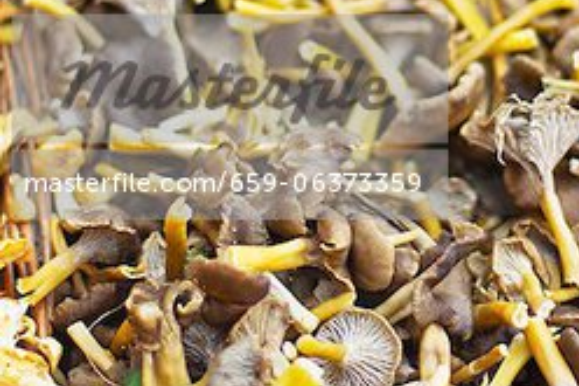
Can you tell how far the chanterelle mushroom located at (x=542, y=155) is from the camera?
about 28.7 in
